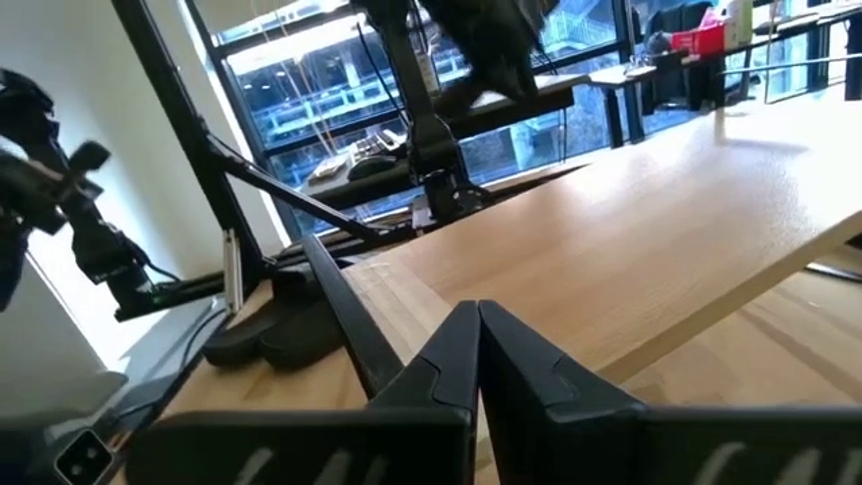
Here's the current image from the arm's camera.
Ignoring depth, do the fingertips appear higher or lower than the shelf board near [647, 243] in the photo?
lower
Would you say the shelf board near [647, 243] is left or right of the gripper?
right
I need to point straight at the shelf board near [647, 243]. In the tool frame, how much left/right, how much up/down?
9.7 cm right / 2.3 cm down
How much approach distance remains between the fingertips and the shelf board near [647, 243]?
11.6 cm
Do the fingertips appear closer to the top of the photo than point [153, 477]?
yes
